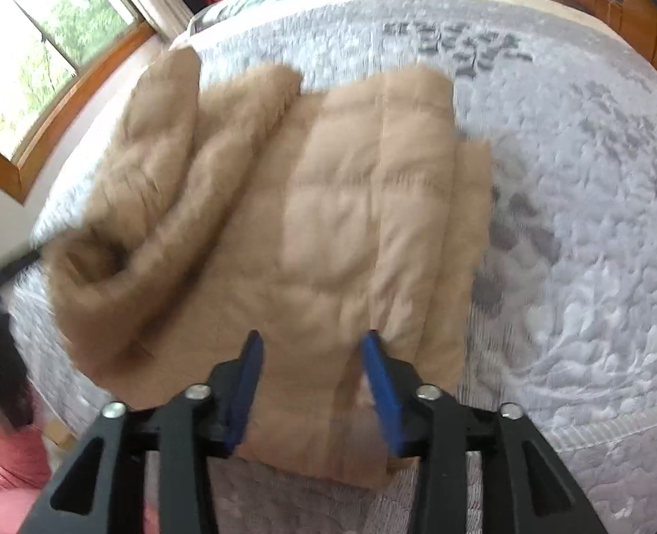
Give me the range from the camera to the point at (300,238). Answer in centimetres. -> 14.8
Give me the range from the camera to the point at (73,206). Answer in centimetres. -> 36.3
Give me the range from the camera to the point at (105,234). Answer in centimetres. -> 14.2
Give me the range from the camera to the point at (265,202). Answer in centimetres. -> 16.6
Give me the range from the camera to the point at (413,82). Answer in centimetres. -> 15.6
